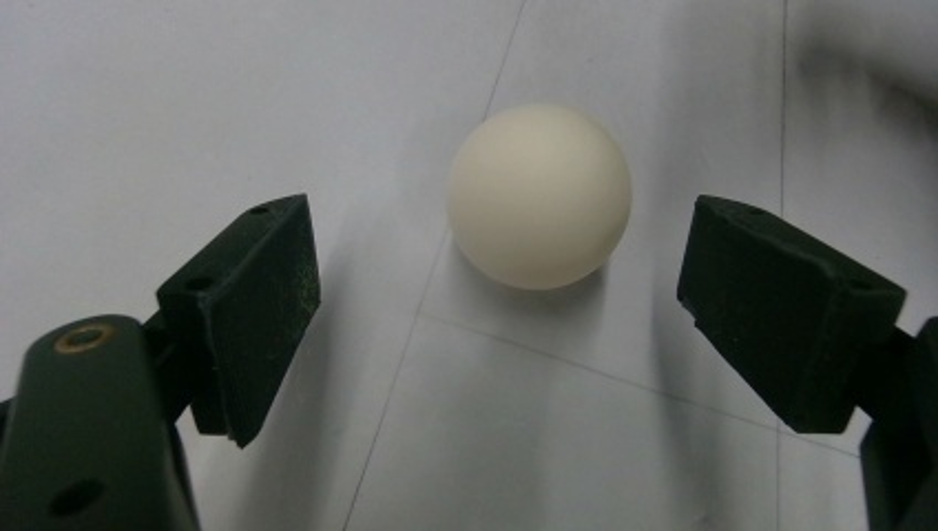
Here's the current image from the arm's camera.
Depth of the ball from the viewer? Reply in plain English.
Around 8.9 cm.
Please work out how wide the ball is. Reply in plain English.
About 3.7 cm.
